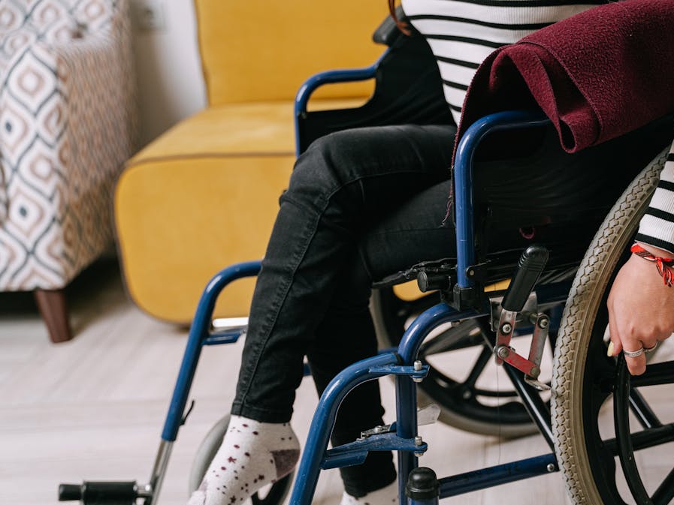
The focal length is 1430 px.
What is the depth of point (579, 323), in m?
1.768
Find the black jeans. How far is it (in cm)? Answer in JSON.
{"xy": [370, 240], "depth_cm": 193.9}
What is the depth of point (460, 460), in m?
2.560
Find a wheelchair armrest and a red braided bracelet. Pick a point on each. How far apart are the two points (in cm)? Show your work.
Wheelchair armrest: at (469, 190), depth ≈ 171.4 cm
Red braided bracelet: at (662, 263), depth ≈ 172.5 cm
Offset in the image plane ≈ 24.9 cm
Depth offset = 172.5 - 171.4 = 1.1 cm
Straight-line distance = sqrt(offset in the image plane^2 + depth offset^2) = sqrt(24.9^2 + 1.1^2) = 24.9 cm
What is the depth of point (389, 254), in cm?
193.1
